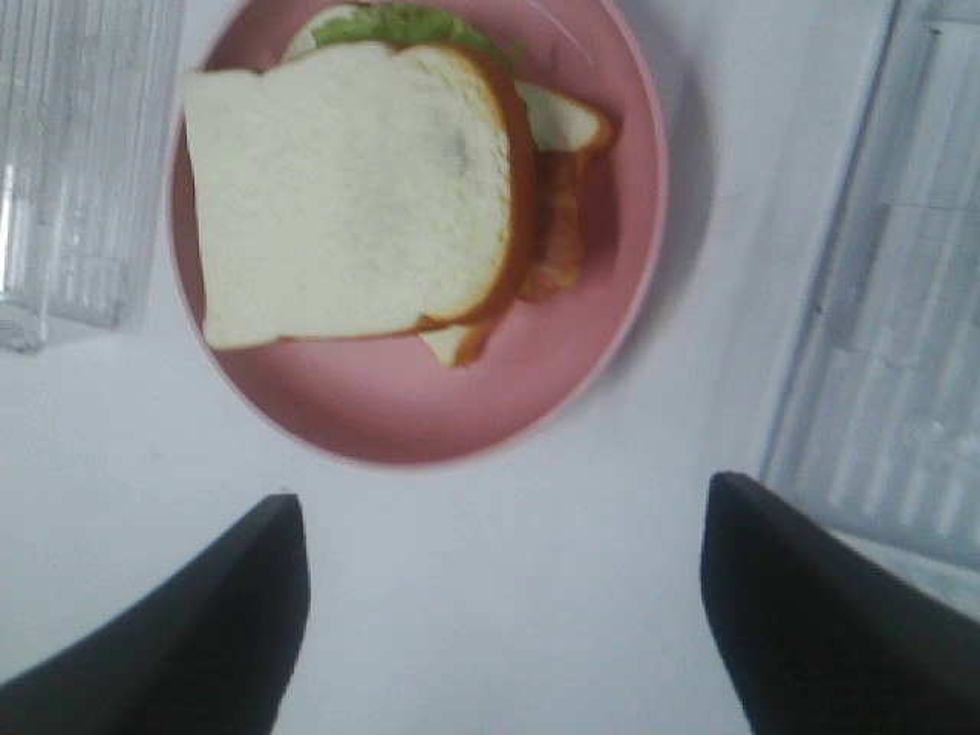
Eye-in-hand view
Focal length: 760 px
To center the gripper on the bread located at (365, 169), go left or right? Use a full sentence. The lateral correction needed for the bread located at (365, 169) is to the left.
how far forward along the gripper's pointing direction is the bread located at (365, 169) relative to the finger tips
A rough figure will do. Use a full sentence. The forward offset of the bread located at (365, 169) from the gripper's fingertips along the approach axis is 16 centimetres.
